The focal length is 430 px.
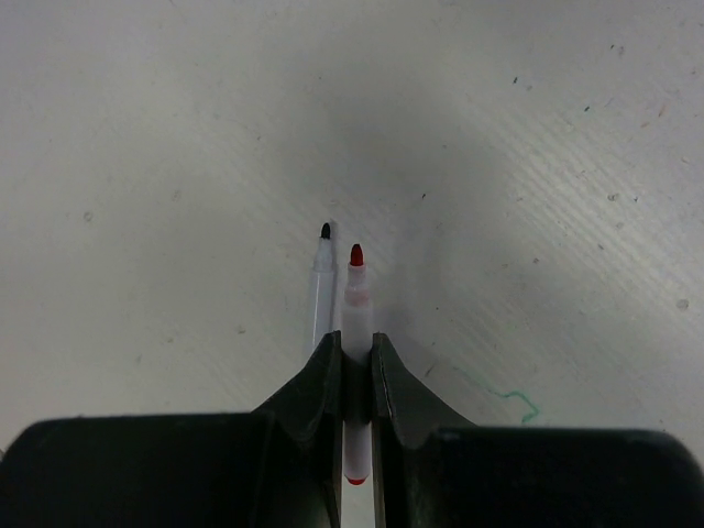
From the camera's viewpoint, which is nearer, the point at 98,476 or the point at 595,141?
the point at 98,476

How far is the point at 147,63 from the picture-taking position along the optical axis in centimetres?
16.8

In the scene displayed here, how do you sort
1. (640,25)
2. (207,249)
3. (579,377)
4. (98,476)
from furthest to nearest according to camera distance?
1. (207,249)
2. (579,377)
3. (640,25)
4. (98,476)

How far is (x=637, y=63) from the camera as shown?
12.9cm

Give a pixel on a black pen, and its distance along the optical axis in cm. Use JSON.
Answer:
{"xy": [321, 284], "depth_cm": 16.8}

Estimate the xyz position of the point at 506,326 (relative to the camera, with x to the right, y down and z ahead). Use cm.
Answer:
(5.2, 2.0, 15.5)

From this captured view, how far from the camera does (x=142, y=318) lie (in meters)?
0.193

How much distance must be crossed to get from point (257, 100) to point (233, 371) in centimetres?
11.1

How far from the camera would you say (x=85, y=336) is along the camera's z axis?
0.667 feet

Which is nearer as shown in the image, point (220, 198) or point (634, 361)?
point (634, 361)

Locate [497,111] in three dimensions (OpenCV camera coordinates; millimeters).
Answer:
(45, -52, 141)

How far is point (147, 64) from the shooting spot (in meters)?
0.168

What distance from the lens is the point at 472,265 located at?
153 millimetres

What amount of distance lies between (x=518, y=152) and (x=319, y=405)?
0.106 metres

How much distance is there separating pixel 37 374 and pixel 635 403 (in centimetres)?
26.7

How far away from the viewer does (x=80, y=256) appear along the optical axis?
19.5cm

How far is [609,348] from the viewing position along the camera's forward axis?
0.148 meters
